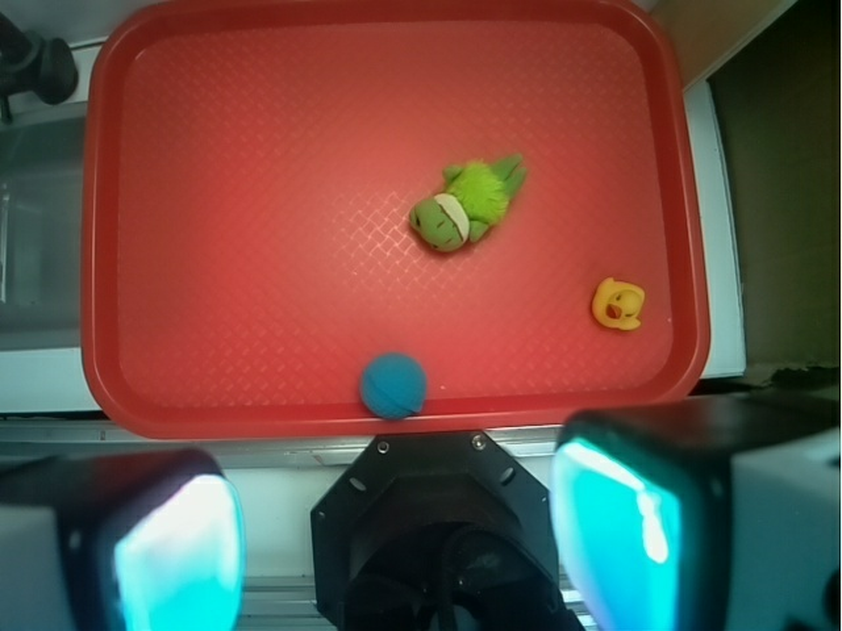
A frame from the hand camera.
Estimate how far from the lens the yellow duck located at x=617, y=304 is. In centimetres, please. The depth is 27.5 cm.
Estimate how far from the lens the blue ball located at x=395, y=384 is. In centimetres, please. The depth is 25.5 cm.
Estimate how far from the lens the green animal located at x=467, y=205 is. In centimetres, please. The depth is 26.7 cm.
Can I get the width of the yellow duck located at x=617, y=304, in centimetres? My estimate is 3.0 cm.
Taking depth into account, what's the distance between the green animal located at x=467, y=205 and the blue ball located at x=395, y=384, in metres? They're about 0.118 m apart.
